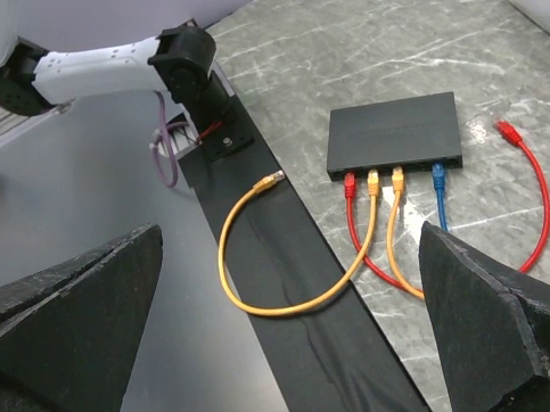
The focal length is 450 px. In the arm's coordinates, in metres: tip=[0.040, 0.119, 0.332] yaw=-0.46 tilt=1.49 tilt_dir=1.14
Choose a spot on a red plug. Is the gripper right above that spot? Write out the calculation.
Red plug: at (511, 134)
Where the gripper would land: (420, 393)
Gap right in the image ≈ 0.140 m
Gap up in the image ≈ 0.264 m
Image right, in the arm's axes = (cos(yaw), sin(yaw)) = (cos(-0.46), sin(-0.46)) = (0.896, -0.444)
Image up, in the arm's axes = (-sin(yaw), cos(yaw)) = (0.444, 0.896)
Move = gap right × image right + gap up × image up = 0.140 × (0.896, -0.444) + 0.264 × (0.444, 0.896) = (0.243, 0.174) m
New position = tip + move = (0.040, 0.119) + (0.243, 0.174) = (0.283, 0.293) m
Length of the move = √(0.243² + 0.174²) = 0.299 m
Lined up (within 0.02 m)? 0.299 ≥ 0.02, so no
